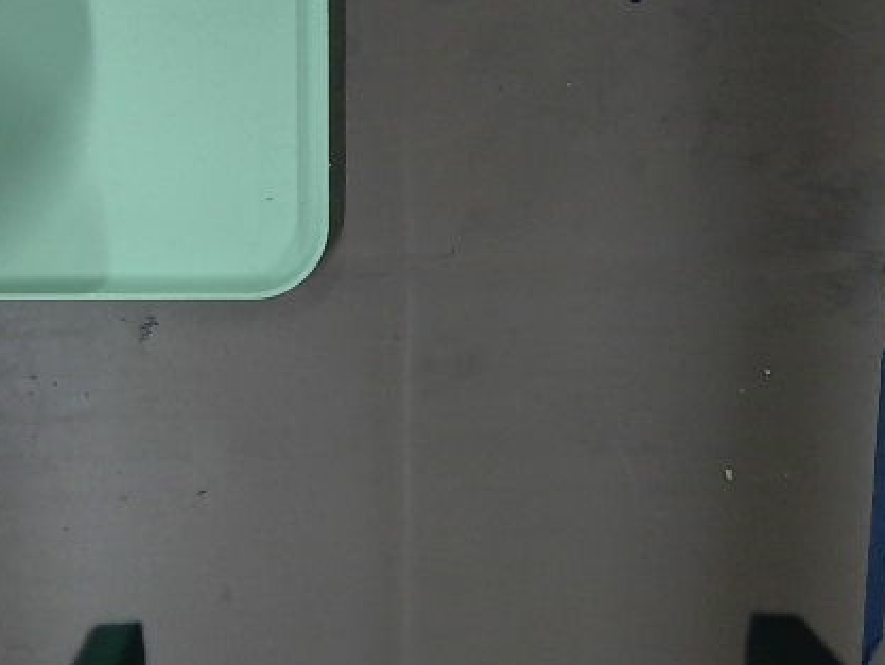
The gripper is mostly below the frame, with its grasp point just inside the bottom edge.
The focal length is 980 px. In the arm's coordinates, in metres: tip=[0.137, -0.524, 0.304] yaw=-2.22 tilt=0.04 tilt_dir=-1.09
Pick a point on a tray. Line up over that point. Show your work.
Tray: at (194, 56)
Spot straight below the gripper: (384, 376)
Gap right in the picture ≈ -0.084 m
Gap up in the picture ≈ 0.149 m
Picture right, in the arm's axes = (cos(yaw), sin(yaw)) = (cos(-2.22), sin(-2.22)) = (-0.605, -0.797)
Picture up, in the arm's axes = (-sin(yaw), cos(yaw)) = (0.797, -0.605)
Move = gap right × picture right + gap up × picture up = -0.084 × (-0.605, -0.797) + 0.149 × (0.797, -0.605) = (0.170, -0.023) m
Goal = tip + move = (0.137, -0.524) + (0.170, -0.023) = (0.307, -0.547) m
Length of the move = √(0.170² + (-0.023)²) = 0.172 m
Lined up before moving (within 0.02 m)? 0.172 ≥ 0.02, so no
